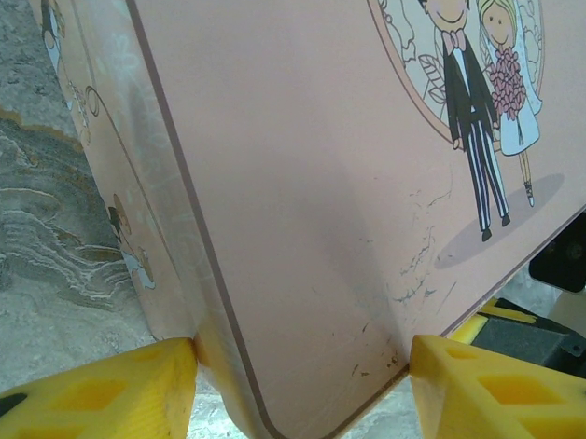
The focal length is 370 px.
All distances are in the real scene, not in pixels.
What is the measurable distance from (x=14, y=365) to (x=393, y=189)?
12.8cm

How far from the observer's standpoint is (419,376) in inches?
3.42

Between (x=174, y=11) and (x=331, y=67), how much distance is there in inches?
1.44

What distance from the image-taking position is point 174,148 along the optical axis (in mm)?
66

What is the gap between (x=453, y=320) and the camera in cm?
10.9

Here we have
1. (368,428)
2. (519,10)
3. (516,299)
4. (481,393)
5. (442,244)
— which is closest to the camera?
(481,393)

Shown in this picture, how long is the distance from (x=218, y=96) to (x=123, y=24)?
21mm

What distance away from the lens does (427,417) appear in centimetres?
8.3

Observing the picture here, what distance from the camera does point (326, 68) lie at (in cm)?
8.5

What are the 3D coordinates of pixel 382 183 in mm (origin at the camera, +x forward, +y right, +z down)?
(93, 23, -9)

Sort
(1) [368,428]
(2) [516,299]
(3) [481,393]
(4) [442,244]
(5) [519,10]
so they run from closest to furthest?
(3) [481,393]
(4) [442,244]
(5) [519,10]
(1) [368,428]
(2) [516,299]

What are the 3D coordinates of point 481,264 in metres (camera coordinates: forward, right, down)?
(0.118, 0.061, 0.014)

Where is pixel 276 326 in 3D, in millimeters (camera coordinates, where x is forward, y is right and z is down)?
(75, -3, 22)

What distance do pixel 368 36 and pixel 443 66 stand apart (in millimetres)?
32

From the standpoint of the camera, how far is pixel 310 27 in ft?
0.27

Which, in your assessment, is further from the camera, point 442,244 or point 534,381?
point 442,244

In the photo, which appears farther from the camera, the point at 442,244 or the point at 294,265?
the point at 442,244

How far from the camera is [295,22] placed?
0.08 metres

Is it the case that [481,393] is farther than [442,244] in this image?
No

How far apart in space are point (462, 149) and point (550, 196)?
6.3 centimetres

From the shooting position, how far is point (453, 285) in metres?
0.11

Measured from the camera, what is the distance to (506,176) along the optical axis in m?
0.13
